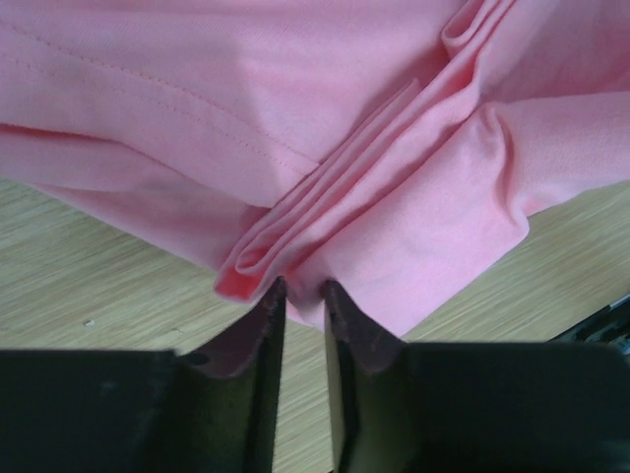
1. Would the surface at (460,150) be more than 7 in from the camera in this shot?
No
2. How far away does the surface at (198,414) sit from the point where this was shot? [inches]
Approx. 1.5 in
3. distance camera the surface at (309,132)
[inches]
Approx. 5.3 in
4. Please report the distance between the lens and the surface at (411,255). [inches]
Approx. 6.2 in
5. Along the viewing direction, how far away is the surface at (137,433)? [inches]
Approx. 1.2 in
